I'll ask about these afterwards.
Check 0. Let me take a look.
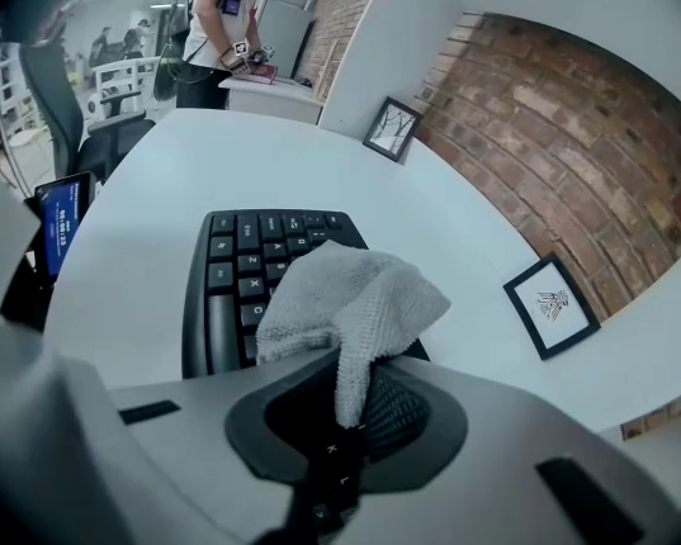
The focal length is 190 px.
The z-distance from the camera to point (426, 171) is 424 millimeters.
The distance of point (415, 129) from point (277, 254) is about 531 millimeters.
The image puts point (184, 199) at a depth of 165 millimeters.
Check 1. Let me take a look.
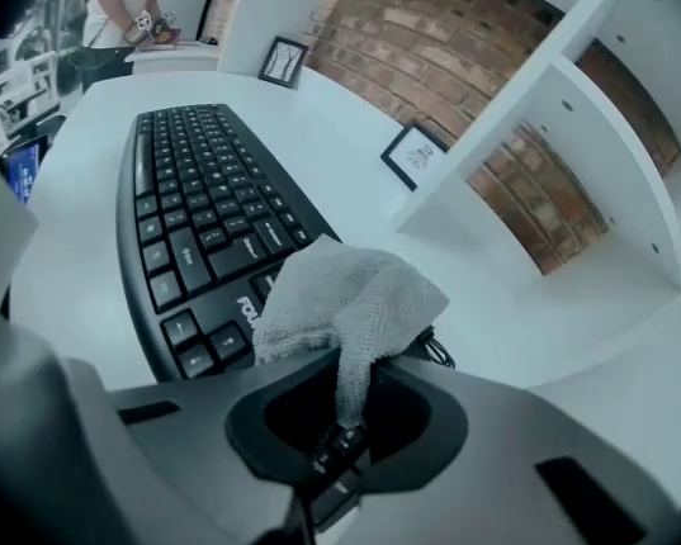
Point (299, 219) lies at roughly 161 millimeters from the camera.
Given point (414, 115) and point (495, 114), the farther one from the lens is point (414, 115).
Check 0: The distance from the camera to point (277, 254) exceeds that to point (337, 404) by 53 millimeters.
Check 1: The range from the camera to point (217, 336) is 99 millimeters.
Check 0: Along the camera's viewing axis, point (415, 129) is 421 millimeters out.
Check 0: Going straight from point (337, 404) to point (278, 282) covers 86 millimeters.
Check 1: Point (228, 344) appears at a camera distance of 100 millimeters.
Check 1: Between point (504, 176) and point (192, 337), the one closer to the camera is point (192, 337).
